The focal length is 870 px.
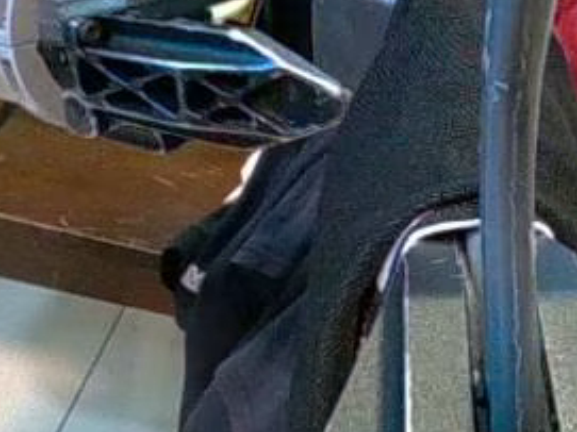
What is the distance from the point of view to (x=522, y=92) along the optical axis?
0.221 ft

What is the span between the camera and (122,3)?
0.23 metres

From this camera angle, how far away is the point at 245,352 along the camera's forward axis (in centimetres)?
60.1

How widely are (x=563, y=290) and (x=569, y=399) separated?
0.01m

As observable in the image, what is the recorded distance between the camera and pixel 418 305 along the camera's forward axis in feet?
0.26

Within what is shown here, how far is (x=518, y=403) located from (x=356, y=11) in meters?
0.20

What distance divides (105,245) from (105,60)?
456mm

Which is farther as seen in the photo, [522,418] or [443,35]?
[443,35]

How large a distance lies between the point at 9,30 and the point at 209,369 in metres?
0.43

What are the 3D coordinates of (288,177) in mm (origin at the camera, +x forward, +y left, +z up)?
(613, 0, 28)

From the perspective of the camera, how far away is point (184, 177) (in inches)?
29.54

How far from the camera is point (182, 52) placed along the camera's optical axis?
0.695ft

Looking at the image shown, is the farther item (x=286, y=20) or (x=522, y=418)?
(x=286, y=20)

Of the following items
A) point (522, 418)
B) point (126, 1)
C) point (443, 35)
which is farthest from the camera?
point (126, 1)

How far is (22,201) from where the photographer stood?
68.1cm

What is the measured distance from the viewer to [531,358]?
0.240ft

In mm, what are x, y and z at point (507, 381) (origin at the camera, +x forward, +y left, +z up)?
(73, -18, -14)

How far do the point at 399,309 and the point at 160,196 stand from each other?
0.65 metres

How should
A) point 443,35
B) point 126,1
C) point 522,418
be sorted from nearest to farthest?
point 522,418 → point 443,35 → point 126,1

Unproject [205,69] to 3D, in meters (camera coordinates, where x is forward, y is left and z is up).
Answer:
(0.205, 0.019, 0.035)

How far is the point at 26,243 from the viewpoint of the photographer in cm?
67.3

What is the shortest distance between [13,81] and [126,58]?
65mm
